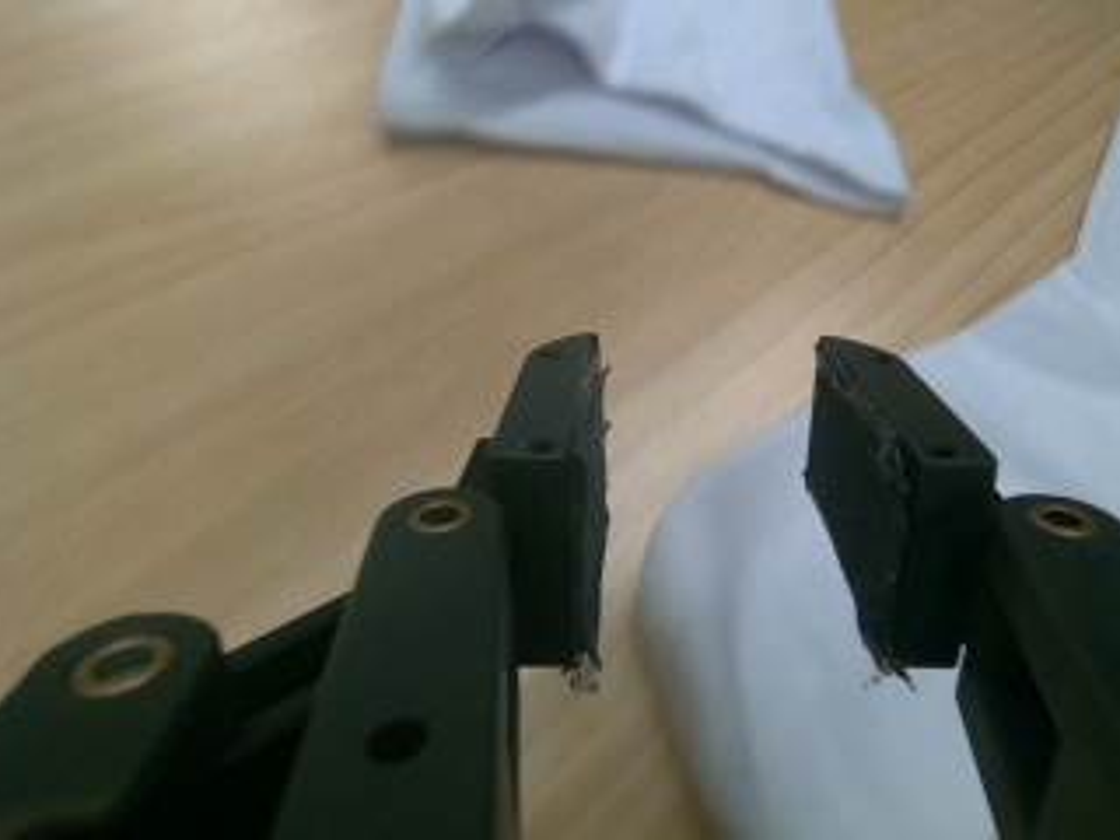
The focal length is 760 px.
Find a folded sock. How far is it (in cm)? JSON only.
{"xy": [652, 82], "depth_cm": 19.7}
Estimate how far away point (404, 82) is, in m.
0.193
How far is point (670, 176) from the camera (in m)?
0.196
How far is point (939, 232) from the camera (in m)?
0.199
